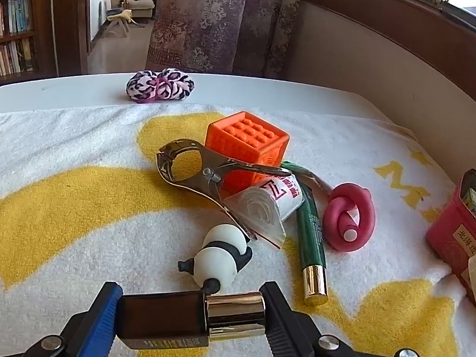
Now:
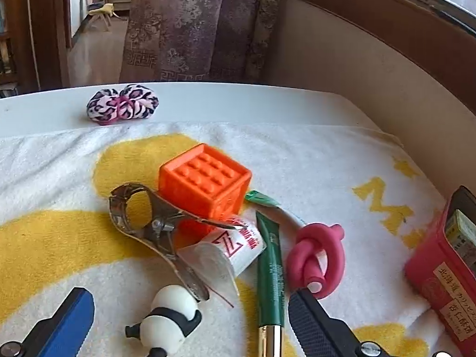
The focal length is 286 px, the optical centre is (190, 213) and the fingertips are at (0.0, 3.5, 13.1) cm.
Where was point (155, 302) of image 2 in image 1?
[208, 238]
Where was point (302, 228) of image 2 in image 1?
[335, 188]
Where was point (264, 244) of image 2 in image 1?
[303, 197]
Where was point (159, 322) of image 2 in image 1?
[214, 254]
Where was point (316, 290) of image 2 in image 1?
[352, 238]
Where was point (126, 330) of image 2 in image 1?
[179, 265]
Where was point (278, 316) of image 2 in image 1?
[320, 258]
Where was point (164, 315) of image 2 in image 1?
[219, 246]
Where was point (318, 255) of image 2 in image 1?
[350, 212]
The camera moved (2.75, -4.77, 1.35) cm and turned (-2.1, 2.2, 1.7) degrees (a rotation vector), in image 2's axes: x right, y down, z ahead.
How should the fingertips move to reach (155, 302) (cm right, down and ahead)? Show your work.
In image 1: (208, 238)
Lens distortion: small
Without the rotation = (208, 238) rotated by (2.1, -2.2, -1.7) degrees = (198, 227)
Parallax in y = 227 - 302 = -75 px
Pixels from centre = 227 - 213 = 14 px
Depth = (focal length · move down - pixels from centre · move ahead) / parallax = (286 · (-4.77) - 14 · 1.35) / (-75) = (-1364.22 - 18.9) / (-75) = -1383.12 / (-75) = 18.4 cm
Right of the camera ≈ -2.4 cm
Down from the camera ≈ 6.0 cm
From the fingertips = (right, down, depth) - fingertips = (-2.4, 6.0, 18.4) - (0.0, 3.5, 13.1) = (-2.4, 2.5, 5.3) cm
Is that point where the fingertips would close? no
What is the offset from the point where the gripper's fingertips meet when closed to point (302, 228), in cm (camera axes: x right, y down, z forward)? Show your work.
In image 1: (335, 188)
Lens distortion: too large to triangulate
Estimated depth ≈ 22.4 cm
Right of the camera ≈ 9.2 cm
Down from the camera ≈ 1.3 cm
From the fingertips = (right, down, depth) - fingertips = (9.2, 1.3, 22.4) - (0.0, 3.5, 13.1) = (9.2, -2.2, 9.3) cm
Is that point where the fingertips would close? no
